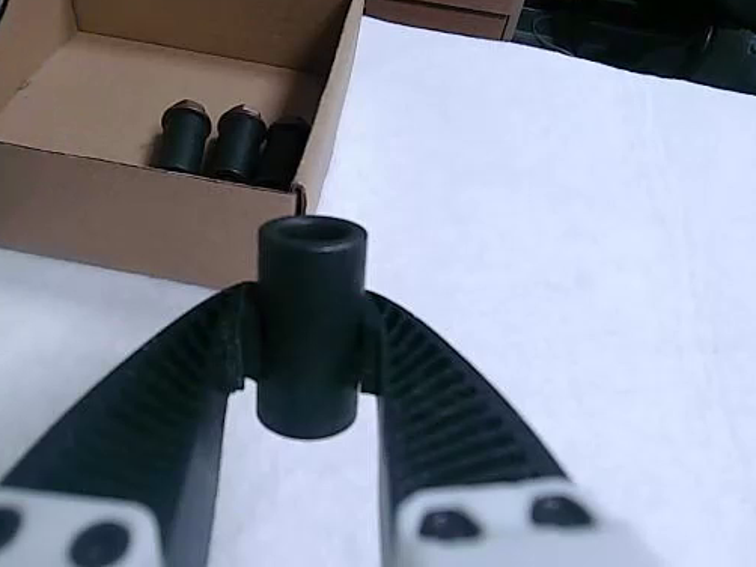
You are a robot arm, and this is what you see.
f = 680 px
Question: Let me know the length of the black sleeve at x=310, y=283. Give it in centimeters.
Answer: around 4.3 cm

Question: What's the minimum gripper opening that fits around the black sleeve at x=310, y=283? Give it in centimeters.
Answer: I'd say 2.0 cm.

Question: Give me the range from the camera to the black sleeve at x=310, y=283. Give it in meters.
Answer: I'd say 0.123 m.

